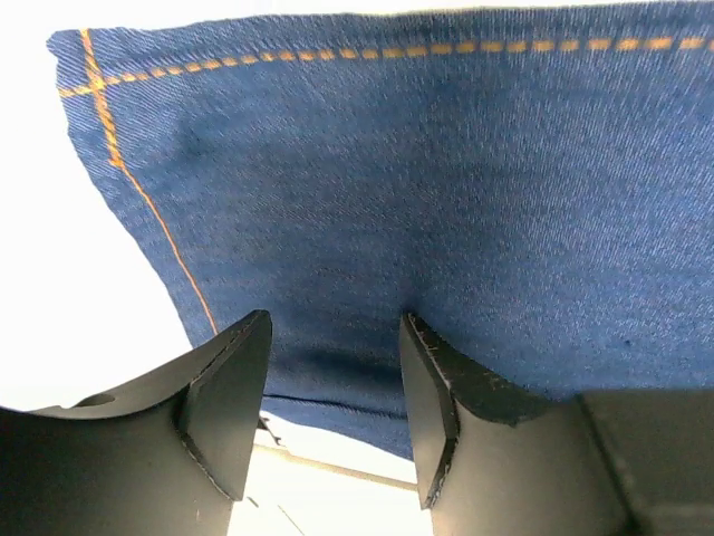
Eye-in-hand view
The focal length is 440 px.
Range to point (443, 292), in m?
0.134

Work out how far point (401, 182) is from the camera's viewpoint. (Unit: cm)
11.3

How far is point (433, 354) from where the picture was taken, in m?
0.102

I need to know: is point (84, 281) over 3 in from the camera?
yes

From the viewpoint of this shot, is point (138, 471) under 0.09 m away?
yes

